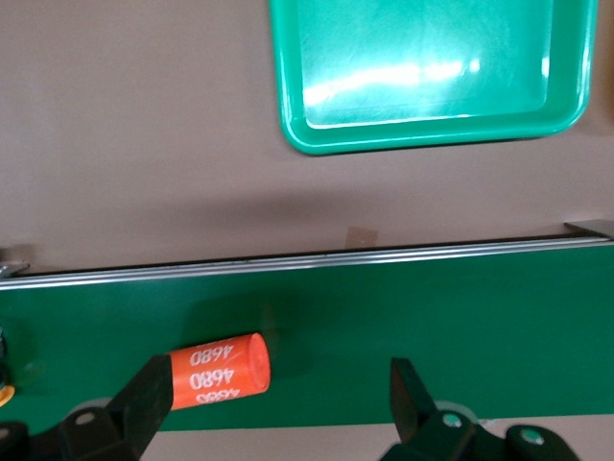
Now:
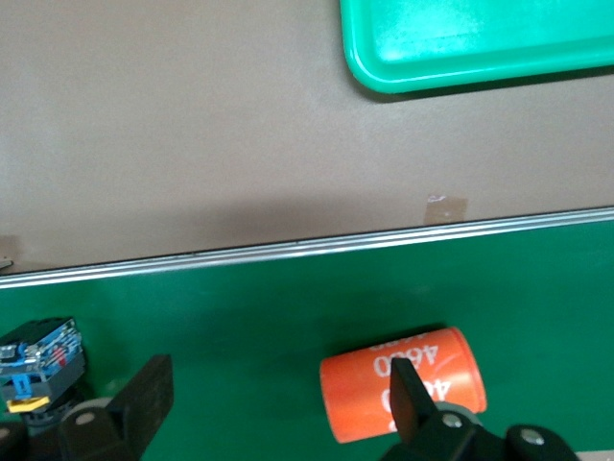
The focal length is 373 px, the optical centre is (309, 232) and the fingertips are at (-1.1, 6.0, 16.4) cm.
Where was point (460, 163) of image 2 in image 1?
[370, 204]
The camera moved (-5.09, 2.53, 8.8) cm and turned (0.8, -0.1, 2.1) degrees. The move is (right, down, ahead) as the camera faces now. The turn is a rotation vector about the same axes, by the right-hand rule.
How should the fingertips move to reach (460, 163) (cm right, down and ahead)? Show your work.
Same point in image 1: (370, 204)
Lens distortion: small
Without the rotation = (370, 204) rotated by (-0.8, 0.1, -2.1) degrees = (370, 207)
Parallax in x = 370 − 460 = -90 px
Pixels from centre = 370 − 309 = 61 px
Depth = (focal length × move right − pixels from centre × move ahead) ÷ parallax = (373 × (-5.09) − 61 × 8.8) ÷ (-90) = (-1898.57 − 536.8) ÷ (-90) = -2435.37 ÷ (-90) = 27.1 cm
Right of the camera = (x − centre x) × depth ÷ focal length = (460 − 309) × 27.1 ÷ 373 = 11.0 cm
Down from the camera = (y − centre y) × depth ÷ focal length = (163 − 232) × 27.1 ÷ 373 = -5.0 cm
Offset = (right, down, depth) − fingertips = (11.0, -5.0, 27.1) − (-1.1, 6.0, 16.4) = (12.1, -11.0, 10.7) cm
Between the fingers? no
